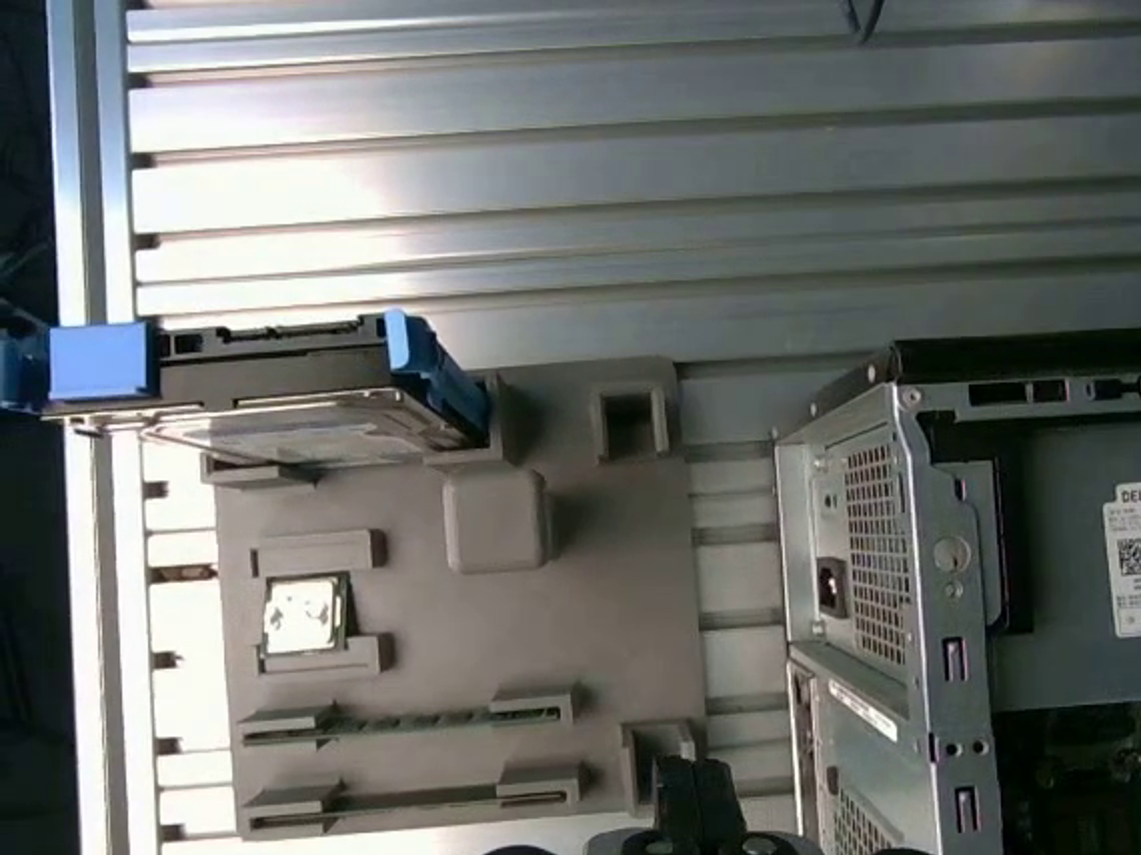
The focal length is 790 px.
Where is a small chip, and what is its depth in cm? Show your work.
Location: (305, 611)
Edge pixels: (265, 618), (345, 612)
Apparent size = sqrt((345 - 265)**2 + (618 - 612)**2) = 80 px
Physical size ~ 3.5 cm
Distance = focal length * physical size / apparent size = 790 * 3.5 / 80 = 34.6 cm
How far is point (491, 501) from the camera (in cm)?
22.8
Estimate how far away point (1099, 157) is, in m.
0.39
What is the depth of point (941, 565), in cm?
20.4
